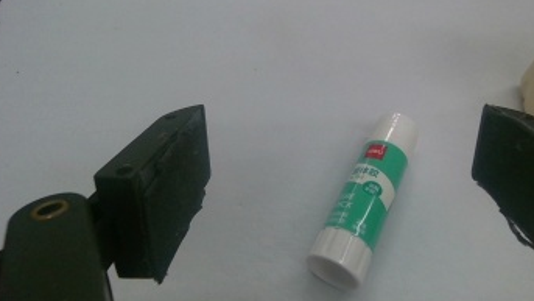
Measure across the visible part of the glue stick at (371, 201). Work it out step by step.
True size ≈ 2.4 cm
Opposite edges: (342, 190), (390, 208)
Size in the image = √((390 − 342)² + (208 − 190)²) = 51 px
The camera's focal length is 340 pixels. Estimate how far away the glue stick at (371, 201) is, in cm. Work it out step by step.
Distance = focal length × true size ÷ size in the image = 340 × 2.4 ÷ 51 = 16.0 cm
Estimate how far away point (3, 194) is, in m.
0.154
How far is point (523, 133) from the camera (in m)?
0.084
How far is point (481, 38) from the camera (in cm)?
31.6
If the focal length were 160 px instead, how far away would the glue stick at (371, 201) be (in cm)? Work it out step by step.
Distance = focal length × true size ÷ size in the image = 160 × 2.4 ÷ 51 = 7.5 cm
